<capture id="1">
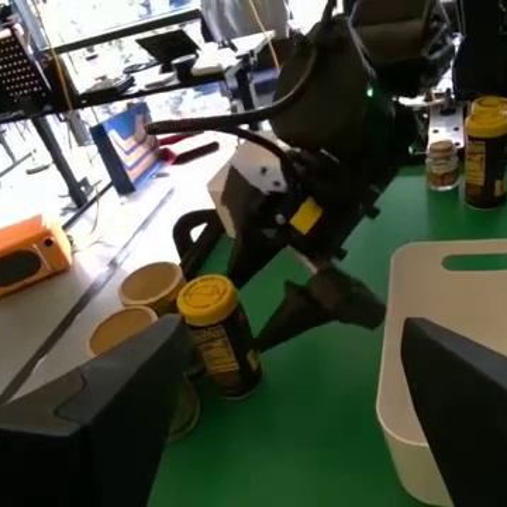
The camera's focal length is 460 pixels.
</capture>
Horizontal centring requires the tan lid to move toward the right.
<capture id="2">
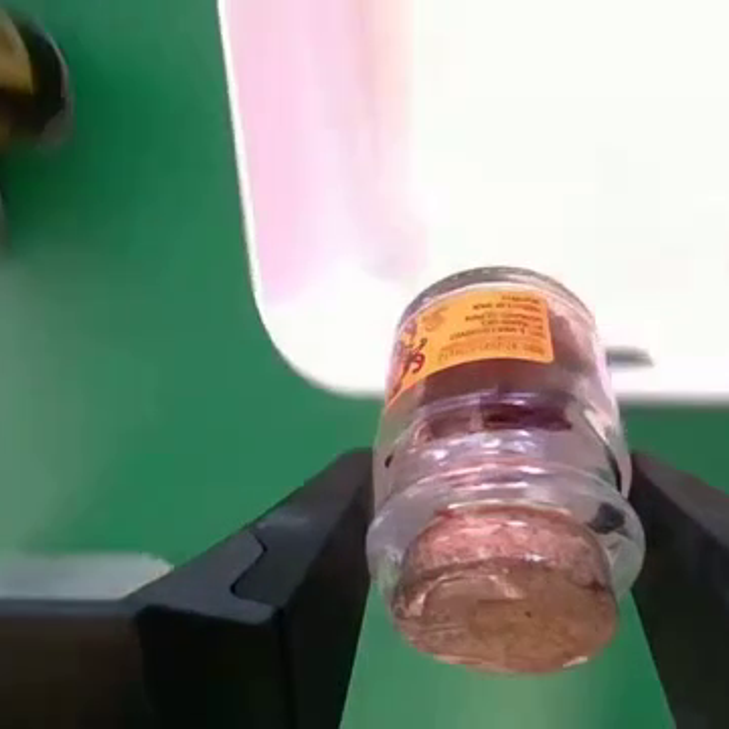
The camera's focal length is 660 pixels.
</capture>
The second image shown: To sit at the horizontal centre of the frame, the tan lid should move left.
